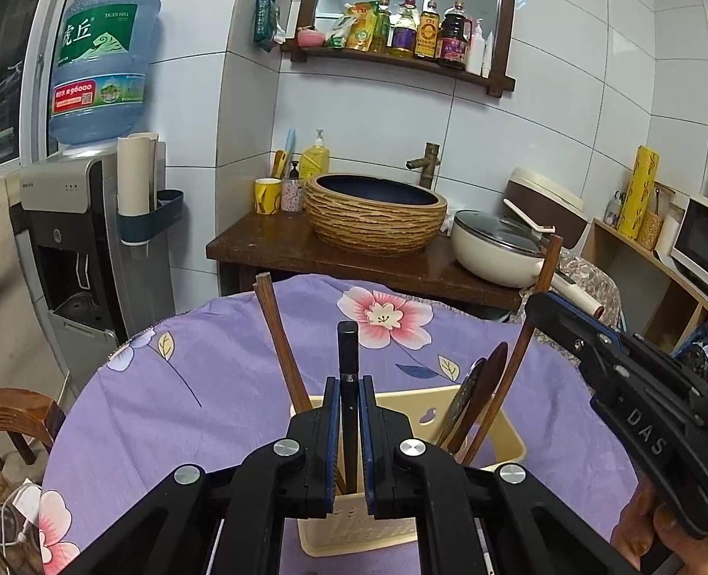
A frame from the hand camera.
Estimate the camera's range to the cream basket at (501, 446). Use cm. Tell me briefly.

19 centimeters, roughly.

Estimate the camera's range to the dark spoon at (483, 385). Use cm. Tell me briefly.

21 centimeters, roughly.

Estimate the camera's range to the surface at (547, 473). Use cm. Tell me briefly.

29 centimeters, roughly.

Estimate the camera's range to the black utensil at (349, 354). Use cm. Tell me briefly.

12 centimeters, roughly.

